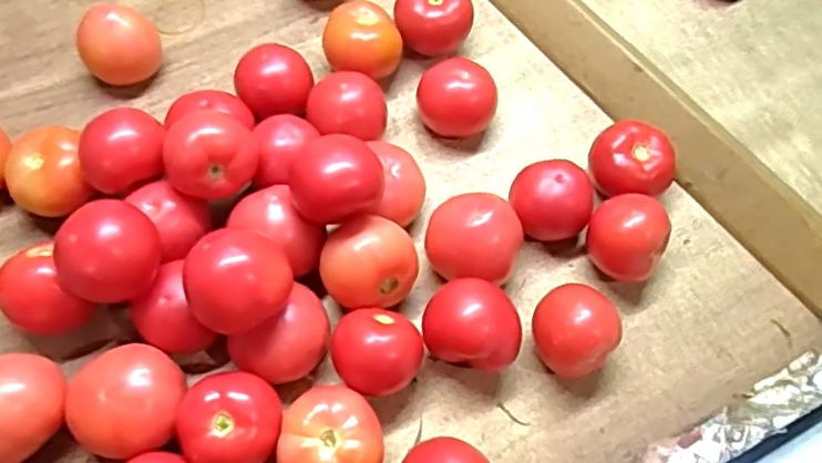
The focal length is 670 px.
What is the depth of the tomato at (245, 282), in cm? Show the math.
Edge pixels: (182, 281), (294, 281)
Real size ~ 7.2 cm
Size in pixels = 294 - 182 = 112 px
Distance from the camera = focal length * real size / size in pixels = 670 * 7.2 / 112 = 43.1 cm
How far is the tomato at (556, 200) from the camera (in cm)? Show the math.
Edge pixels: (508, 200), (594, 200)
Real size ~ 6.7 cm
Size in pixels = 594 - 508 = 86 px
Distance from the camera = focal length * real size / size in pixels = 670 * 6.7 / 86 = 52.2 cm
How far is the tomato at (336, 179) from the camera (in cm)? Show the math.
Edge pixels: (288, 179), (384, 179)
Real size ~ 6.7 cm
Size in pixels = 384 - 288 = 96 px
Distance from the camera = focal length * real size / size in pixels = 670 * 6.7 / 96 = 46.8 cm
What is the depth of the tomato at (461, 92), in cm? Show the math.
Edge pixels: (456, 56), (456, 138)
Real size ~ 6.9 cm
Size in pixels = 138 - 56 = 82 px
Distance from the camera = focal length * real size / size in pixels = 670 * 6.9 / 82 = 56.4 cm
